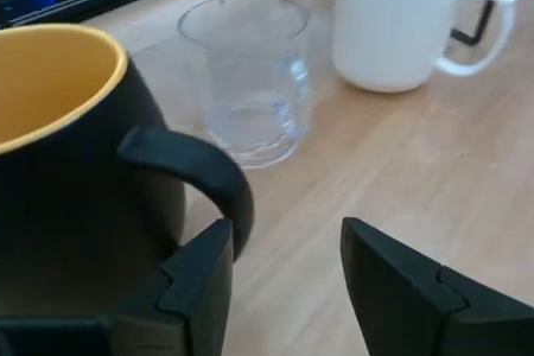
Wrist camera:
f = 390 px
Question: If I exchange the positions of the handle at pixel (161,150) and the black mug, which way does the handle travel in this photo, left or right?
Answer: left

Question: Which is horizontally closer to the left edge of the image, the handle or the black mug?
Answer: the black mug

